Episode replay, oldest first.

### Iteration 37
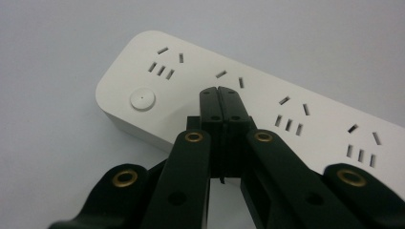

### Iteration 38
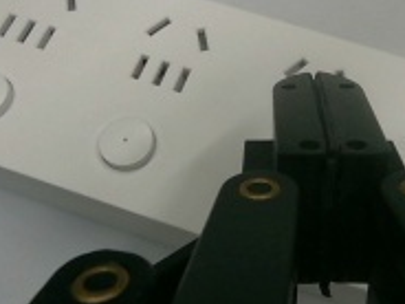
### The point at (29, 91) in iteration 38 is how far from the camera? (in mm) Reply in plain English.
It's 141 mm away.

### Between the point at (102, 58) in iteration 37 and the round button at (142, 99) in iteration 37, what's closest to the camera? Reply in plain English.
The round button at (142, 99) in iteration 37, by the look of it.

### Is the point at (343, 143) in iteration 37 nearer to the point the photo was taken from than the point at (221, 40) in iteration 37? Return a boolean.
True

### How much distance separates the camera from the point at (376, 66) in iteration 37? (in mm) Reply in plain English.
176 mm, roughly.

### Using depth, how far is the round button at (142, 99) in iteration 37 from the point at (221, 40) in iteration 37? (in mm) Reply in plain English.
About 98 mm apart.

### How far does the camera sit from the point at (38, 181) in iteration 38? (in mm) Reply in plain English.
Its depth is about 134 mm.

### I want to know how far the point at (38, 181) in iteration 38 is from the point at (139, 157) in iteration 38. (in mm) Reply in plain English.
Approximately 27 mm.

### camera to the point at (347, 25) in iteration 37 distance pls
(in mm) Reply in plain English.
The point at (347, 25) in iteration 37 sits about 193 mm away.

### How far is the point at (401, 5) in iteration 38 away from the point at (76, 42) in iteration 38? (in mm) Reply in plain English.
It's about 119 mm.

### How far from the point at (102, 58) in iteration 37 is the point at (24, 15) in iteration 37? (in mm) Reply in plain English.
That's roughly 95 mm.

